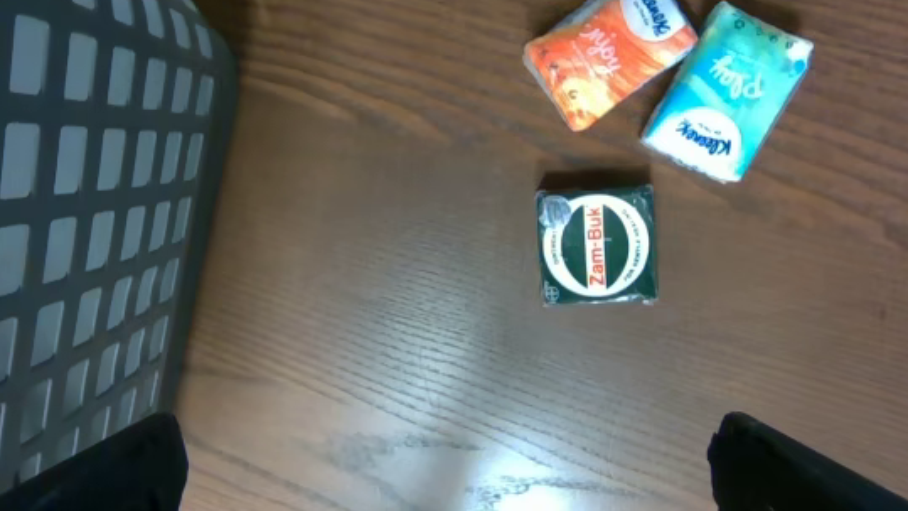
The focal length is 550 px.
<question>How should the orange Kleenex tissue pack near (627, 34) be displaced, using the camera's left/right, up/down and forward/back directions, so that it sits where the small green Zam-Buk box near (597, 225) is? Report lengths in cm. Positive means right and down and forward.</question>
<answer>[-0.9, +9.3, +2.2]</answer>
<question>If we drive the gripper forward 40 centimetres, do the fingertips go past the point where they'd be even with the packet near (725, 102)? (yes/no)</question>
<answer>Yes</answer>
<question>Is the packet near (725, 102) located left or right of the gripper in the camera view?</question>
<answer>right</answer>
